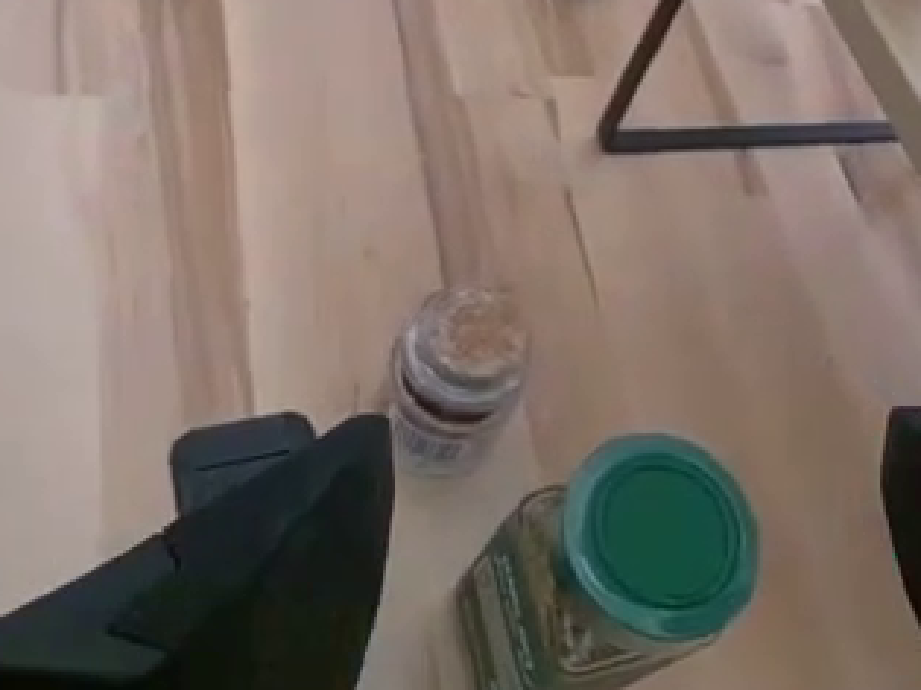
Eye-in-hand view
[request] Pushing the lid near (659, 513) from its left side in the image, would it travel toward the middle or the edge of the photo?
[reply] The edge
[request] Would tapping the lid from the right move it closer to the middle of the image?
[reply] Yes
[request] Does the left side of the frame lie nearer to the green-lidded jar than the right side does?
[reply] No
